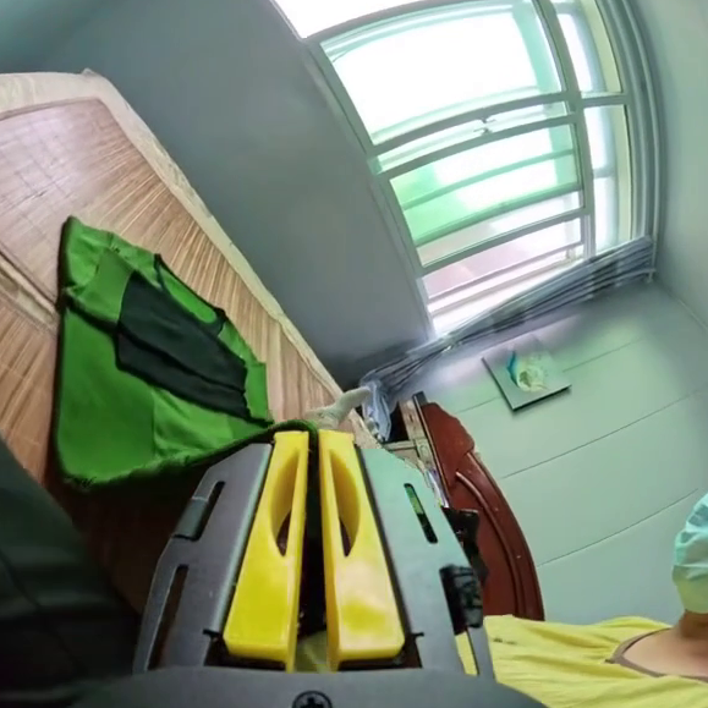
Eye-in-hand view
As seen in the photo, which lies farther from the camera: pixel x=23, y=439 or pixel x=125, y=355? Reply in plain English.
Checking pixel x=23, y=439 against pixel x=125, y=355, the farther from the camera turns out to be pixel x=125, y=355.
As seen in the photo, which lies farther from the camera: pixel x=405, y=237 or pixel x=446, y=356? Reply in plain English.
Checking pixel x=405, y=237 against pixel x=446, y=356, the farther from the camera turns out to be pixel x=446, y=356.
As seen in the photo, which lies farther from the camera: pixel x=510, y=366 or pixel x=602, y=503? Reply in plain English.
Checking pixel x=510, y=366 against pixel x=602, y=503, the farther from the camera turns out to be pixel x=510, y=366.
Find the distance between pixel x=358, y=275 and the camera. Reply in plain English.
In camera coordinates, pixel x=358, y=275 has a depth of 7.1 feet.
